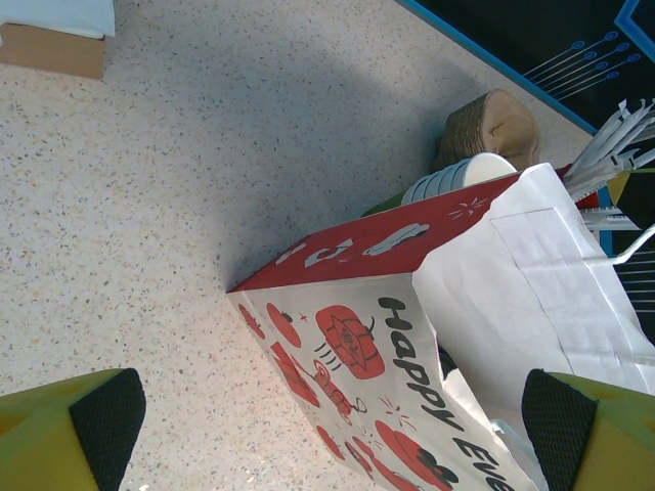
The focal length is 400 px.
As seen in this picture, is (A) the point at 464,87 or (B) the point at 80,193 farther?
(A) the point at 464,87

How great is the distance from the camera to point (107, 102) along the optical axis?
1.120 feet

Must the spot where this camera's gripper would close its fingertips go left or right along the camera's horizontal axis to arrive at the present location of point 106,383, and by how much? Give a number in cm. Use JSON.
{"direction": "left", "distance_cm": 4.6}

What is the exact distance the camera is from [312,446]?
39.6 centimetres

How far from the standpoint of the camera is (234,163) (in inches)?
15.53

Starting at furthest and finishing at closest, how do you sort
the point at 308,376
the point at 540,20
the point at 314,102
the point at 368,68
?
the point at 540,20
the point at 368,68
the point at 314,102
the point at 308,376

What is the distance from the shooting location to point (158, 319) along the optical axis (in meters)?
0.339

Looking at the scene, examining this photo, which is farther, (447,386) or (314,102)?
(314,102)

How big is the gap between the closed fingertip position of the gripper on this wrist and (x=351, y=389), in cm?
16.6

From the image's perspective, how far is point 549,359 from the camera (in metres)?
0.285

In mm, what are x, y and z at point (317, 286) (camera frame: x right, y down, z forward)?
(-5, 22, 211)

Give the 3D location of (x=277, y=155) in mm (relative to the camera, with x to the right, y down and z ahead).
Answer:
(-52, -94, 421)

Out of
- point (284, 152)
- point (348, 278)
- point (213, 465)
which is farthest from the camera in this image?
point (284, 152)

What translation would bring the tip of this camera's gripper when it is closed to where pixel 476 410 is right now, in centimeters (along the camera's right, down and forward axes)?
(5.9, 3.3, 6.7)

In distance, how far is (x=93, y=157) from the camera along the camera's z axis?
33.0 cm

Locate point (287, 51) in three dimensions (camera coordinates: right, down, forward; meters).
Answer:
(-0.045, -0.217, 0.445)

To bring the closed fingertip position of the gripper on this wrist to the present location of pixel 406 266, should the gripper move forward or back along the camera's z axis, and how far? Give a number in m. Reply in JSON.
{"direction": "forward", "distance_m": 0.062}

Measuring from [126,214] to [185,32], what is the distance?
191 millimetres

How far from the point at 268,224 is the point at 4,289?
0.716ft

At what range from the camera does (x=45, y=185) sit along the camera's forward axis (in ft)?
1.016

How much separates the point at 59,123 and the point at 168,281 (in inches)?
6.12

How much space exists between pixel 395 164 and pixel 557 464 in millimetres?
453

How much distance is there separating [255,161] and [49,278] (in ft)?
0.679

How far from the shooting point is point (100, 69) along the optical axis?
1.069 feet

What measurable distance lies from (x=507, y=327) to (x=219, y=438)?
261 mm

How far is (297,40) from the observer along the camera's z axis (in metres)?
0.455

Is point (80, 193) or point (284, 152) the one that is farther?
point (284, 152)
